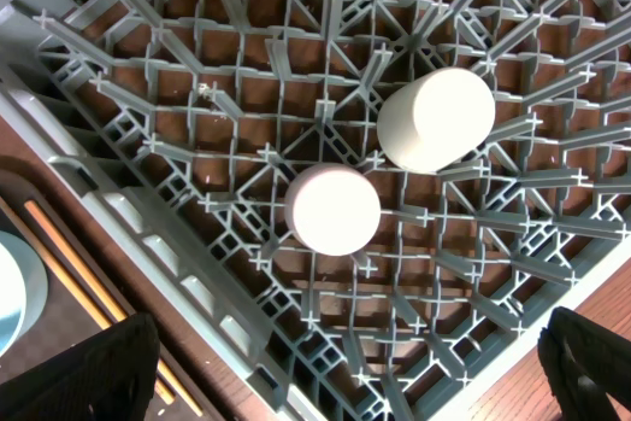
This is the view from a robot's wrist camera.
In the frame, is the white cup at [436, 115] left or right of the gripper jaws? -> Right
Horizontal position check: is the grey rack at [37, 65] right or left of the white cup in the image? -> Left
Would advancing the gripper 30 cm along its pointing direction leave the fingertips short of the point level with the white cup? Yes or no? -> No
